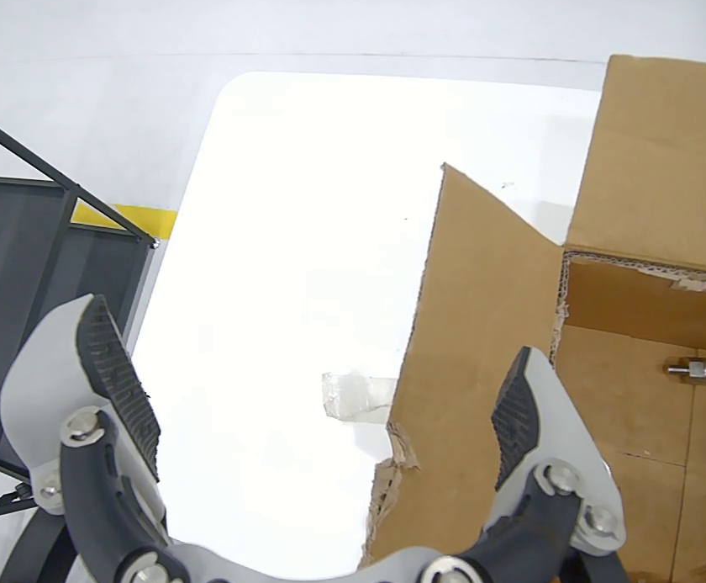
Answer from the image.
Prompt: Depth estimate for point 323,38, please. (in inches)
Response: 53.5 inches.

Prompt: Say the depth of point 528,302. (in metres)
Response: 0.251 metres.

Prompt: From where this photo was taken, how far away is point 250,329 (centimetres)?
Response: 45.2 centimetres.

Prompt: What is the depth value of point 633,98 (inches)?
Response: 10.5 inches.

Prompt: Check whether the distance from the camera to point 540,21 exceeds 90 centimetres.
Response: Yes.

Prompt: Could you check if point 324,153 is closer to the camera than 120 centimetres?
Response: Yes.

